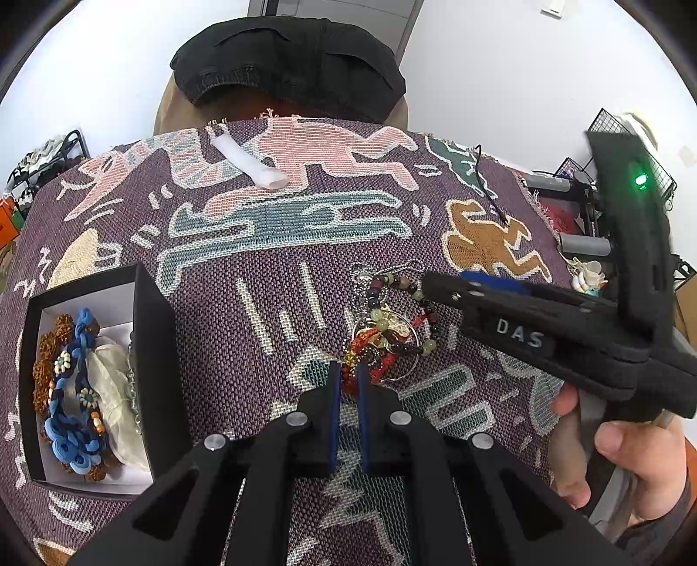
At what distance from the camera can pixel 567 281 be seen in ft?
0.952

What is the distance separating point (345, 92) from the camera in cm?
39.3

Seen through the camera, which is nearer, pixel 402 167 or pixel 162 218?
pixel 162 218

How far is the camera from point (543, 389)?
0.631 ft

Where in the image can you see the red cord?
(351, 377)

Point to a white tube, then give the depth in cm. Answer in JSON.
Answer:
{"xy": [253, 163], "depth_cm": 23.8}

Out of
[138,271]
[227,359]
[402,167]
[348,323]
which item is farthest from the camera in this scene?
[402,167]

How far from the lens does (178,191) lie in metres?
0.212

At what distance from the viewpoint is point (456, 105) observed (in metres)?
0.902

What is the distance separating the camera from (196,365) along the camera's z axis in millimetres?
146

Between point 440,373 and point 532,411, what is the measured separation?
10.4 cm

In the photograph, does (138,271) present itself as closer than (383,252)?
Yes

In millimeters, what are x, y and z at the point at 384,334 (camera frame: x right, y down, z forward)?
(24, 24, 177)

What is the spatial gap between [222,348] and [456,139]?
1243 mm

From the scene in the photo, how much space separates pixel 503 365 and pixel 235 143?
1.155 ft

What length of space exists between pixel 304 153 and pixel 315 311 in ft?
0.651

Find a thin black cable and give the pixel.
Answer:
(499, 213)

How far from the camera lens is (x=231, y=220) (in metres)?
0.206

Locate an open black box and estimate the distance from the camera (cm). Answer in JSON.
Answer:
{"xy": [153, 348], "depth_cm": 10.6}

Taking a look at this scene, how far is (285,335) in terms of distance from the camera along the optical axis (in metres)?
0.170

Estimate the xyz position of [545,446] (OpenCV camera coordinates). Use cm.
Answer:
(17.6, 13.3, 16.3)
